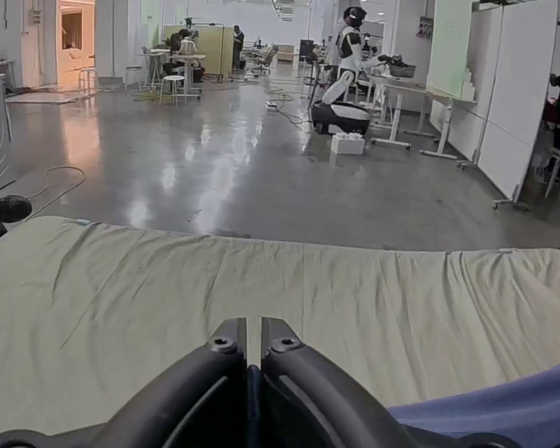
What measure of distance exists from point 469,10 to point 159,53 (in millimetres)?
5136

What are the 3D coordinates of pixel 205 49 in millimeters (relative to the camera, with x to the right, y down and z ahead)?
(-1489, -3512, 5972)

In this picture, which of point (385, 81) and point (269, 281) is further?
point (385, 81)

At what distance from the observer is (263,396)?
0.10 m

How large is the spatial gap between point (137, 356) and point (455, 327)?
27.61 inches

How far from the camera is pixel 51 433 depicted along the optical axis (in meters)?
0.39

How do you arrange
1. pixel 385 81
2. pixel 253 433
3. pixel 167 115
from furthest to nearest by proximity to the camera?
pixel 167 115 > pixel 385 81 > pixel 253 433

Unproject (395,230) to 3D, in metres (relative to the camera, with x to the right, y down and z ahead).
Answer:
(0.751, 0.057, 2.095)

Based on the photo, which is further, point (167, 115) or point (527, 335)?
point (167, 115)

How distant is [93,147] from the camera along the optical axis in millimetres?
2939

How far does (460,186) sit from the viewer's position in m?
2.86

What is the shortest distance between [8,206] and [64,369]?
711 millimetres

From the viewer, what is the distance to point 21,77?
483.4cm

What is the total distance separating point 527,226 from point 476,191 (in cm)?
66.1

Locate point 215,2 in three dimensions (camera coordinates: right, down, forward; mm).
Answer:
(-1304, -4643, 5865)

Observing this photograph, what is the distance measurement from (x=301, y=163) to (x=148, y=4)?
17.643 feet

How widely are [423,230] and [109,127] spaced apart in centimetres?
354.9

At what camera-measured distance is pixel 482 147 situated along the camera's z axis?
122.82 inches

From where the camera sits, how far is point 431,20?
4534mm

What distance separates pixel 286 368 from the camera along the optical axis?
0.09 metres

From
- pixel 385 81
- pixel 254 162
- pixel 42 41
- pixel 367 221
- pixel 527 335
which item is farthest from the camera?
pixel 42 41

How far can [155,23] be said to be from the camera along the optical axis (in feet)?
19.11

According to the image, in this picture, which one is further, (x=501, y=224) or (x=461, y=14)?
(x=461, y=14)
